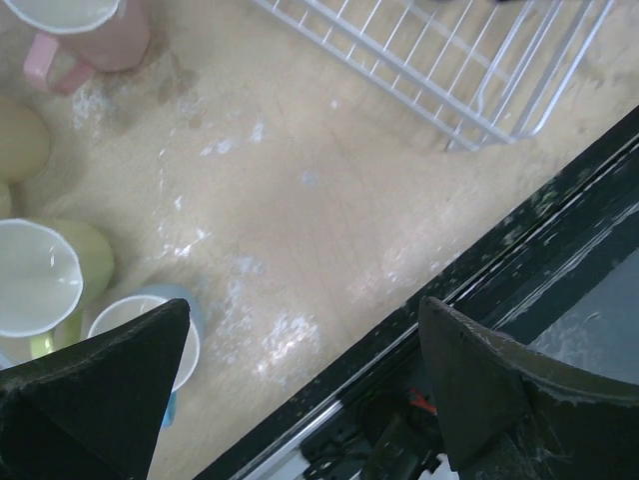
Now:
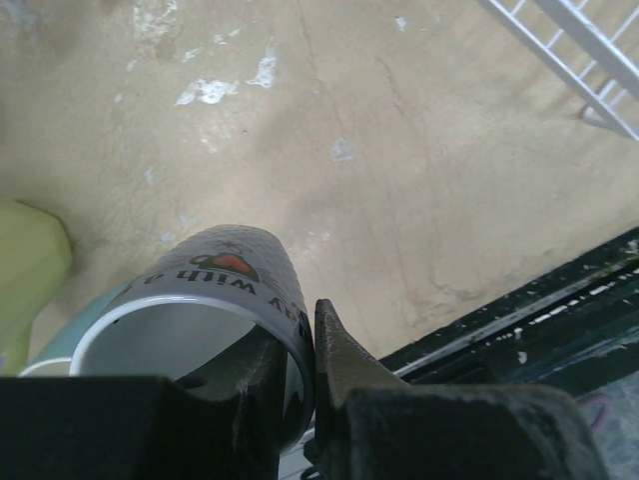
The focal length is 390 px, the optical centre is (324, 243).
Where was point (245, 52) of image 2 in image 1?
[244, 122]
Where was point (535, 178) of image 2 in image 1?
[431, 191]
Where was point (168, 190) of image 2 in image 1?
[190, 213]
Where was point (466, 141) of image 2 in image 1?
[384, 169]
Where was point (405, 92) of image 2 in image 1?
[342, 142]
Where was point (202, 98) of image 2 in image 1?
[217, 150]
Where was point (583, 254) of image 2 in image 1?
[477, 242]
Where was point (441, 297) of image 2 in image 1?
[390, 284]
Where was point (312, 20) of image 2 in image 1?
[283, 104]
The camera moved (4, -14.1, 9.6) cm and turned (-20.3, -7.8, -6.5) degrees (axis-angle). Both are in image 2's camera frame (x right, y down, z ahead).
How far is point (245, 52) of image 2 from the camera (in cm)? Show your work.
Same point in image 1: (244, 122)
Lens distortion: small
With the camera's turn undone = (244, 122) rotated by (20.3, 7.8, 6.5) degrees = (314, -60)
Parallax in y = -60 - 52 = -112 px
Pixels from centre = -60 - 243 = -303 px
Depth = (focal length * move down - pixels from centre * move ahead) / parallax = (390 * (-14.1) - (-303) * 9.6) / (-112) = (-5499 - (-2908.8)) / (-112) = -2590.2 / (-112) = 23.1 cm
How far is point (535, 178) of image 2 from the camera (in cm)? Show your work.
Same point in image 1: (431, 191)
Lens distortion: small
With the camera's turn undone = (431, 191) rotated by (20.3, 7.8, 6.5) degrees = (523, 48)
Parallax in y = 48 - 178 = -130 px
Pixels from centre = 48 - 243 = -195 px
Depth = (focal length * move down - pixels from centre * move ahead) / parallax = (390 * (-14.1) - (-195) * 9.6) / (-130) = (-5499 - (-1872)) / (-130) = -3627 / (-130) = 27.9 cm
